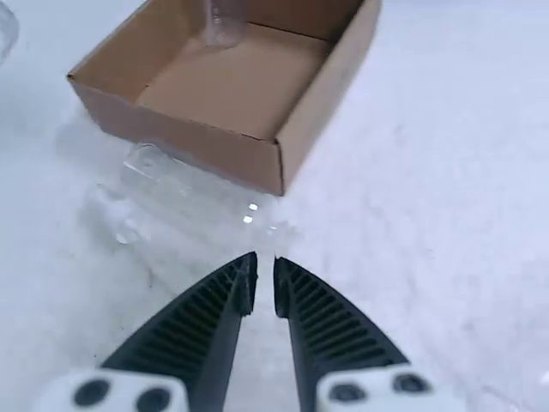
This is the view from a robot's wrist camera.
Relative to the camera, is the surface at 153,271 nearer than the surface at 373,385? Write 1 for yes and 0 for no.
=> 0
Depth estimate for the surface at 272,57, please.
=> About 30.7 centimeters.
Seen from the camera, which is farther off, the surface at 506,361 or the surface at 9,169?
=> The surface at 9,169.
